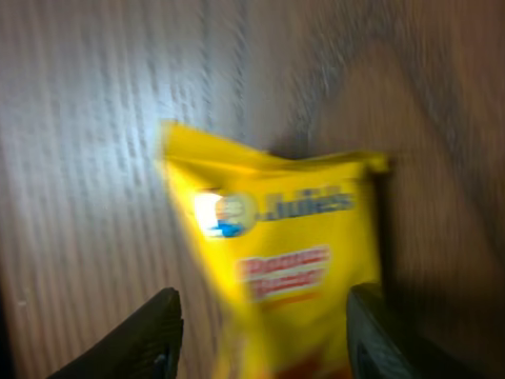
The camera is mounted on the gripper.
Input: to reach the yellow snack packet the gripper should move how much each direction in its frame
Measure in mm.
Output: For the tool tip to get to the yellow snack packet, move it 5 mm right, 30 mm up and 4 mm forward.
